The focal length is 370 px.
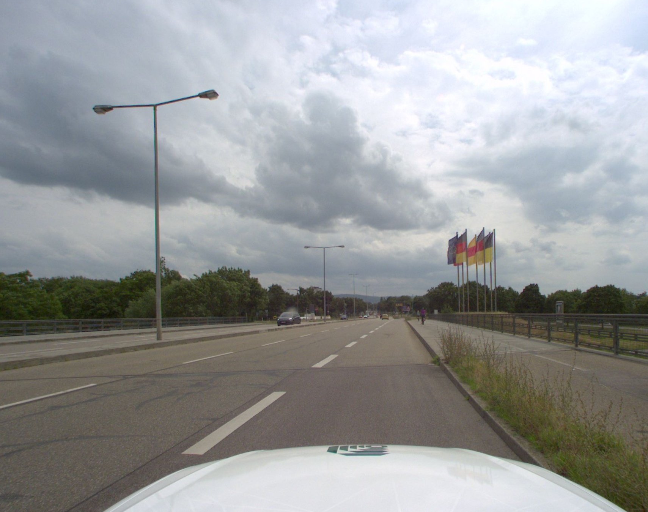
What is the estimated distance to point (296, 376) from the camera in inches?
329

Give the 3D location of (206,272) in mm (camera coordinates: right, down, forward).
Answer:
(-17836, 2747, 58098)

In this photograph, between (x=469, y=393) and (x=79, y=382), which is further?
(x=79, y=382)

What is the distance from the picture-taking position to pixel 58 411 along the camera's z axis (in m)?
5.58

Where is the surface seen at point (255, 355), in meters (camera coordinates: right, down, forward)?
(-2.28, 3.35, 12.36)

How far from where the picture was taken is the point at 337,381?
25.4ft

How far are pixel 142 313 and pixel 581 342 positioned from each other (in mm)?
64962

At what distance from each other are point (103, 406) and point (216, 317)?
171 ft

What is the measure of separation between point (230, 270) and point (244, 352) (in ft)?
181

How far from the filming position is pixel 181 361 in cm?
1082

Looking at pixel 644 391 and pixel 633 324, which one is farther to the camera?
pixel 633 324

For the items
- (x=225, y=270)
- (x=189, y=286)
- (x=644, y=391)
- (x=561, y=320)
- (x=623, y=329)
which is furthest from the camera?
(x=225, y=270)

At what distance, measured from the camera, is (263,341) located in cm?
1842

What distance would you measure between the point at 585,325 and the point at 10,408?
13.6 m

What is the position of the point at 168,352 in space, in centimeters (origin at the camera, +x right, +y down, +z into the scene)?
(-553, 345, 1332)

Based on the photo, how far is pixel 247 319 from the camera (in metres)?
65.6

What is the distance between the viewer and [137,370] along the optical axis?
367 inches

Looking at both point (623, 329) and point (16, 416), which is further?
point (623, 329)

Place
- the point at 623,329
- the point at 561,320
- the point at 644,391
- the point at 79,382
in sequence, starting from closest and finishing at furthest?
1. the point at 644,391
2. the point at 79,382
3. the point at 623,329
4. the point at 561,320

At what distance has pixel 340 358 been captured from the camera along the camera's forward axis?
37.7 ft

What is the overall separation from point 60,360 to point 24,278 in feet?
245

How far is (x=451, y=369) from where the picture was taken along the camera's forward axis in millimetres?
8056

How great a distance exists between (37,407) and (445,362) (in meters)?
8.40
